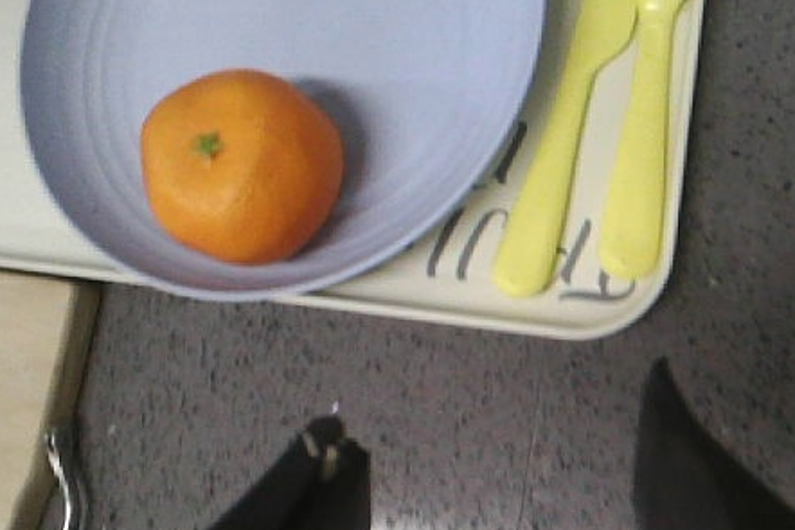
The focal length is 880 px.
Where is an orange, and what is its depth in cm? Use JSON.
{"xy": [241, 157], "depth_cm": 30.2}
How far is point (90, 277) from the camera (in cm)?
36.2
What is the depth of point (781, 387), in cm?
30.3
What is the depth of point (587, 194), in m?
0.329
